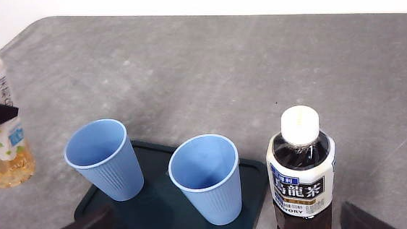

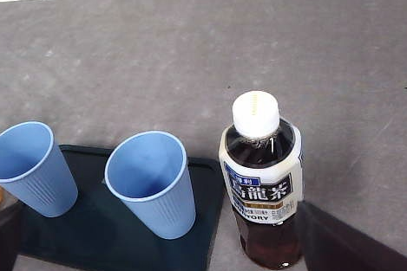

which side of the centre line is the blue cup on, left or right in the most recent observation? Left.
